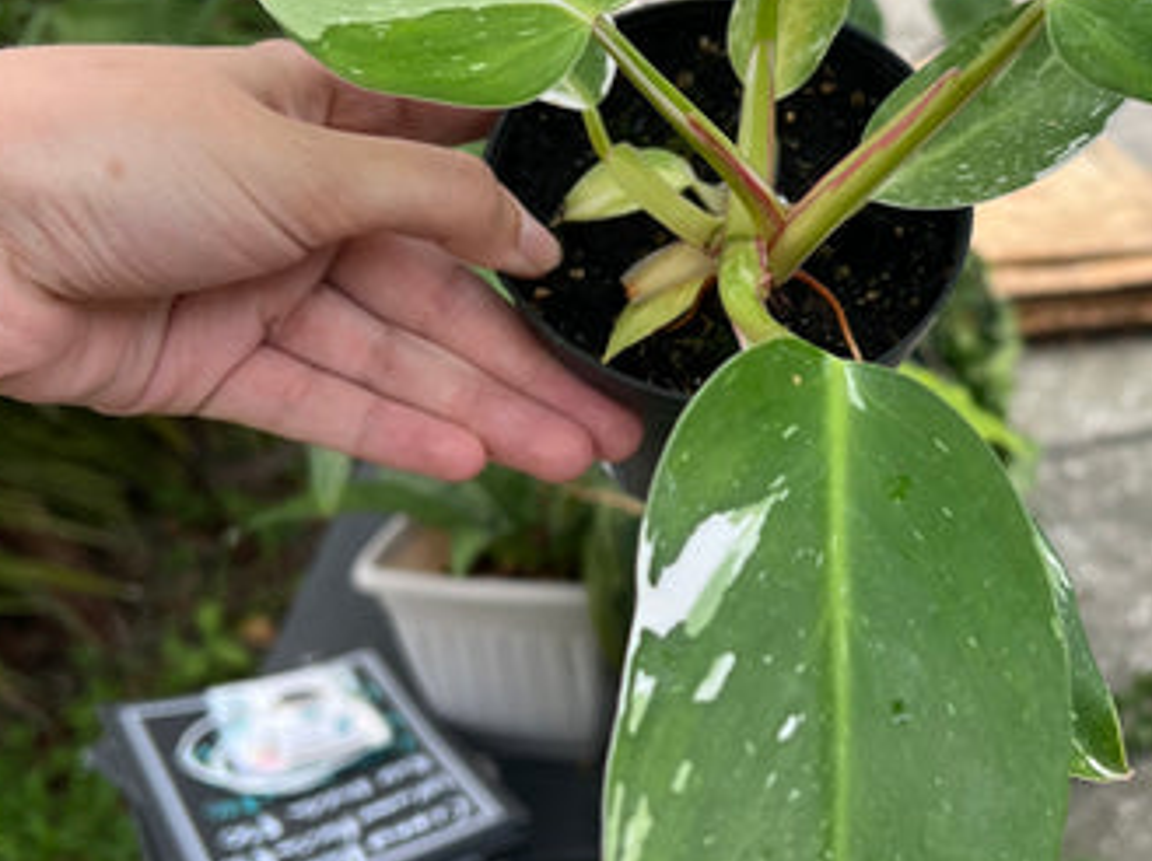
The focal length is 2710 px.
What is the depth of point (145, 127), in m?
1.12
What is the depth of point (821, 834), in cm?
84.2
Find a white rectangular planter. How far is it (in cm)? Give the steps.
Pixel: (491, 645)
Edges: (362, 551), (607, 733)
Apparent size = √((607 - 362)² + (733 - 551)²) = 305 px
True size ≈ 18.8 cm
Depth = focal length × true size / apparent size = 2710 × 18.8 / 305 = 167.0 cm
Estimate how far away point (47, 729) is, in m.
2.29
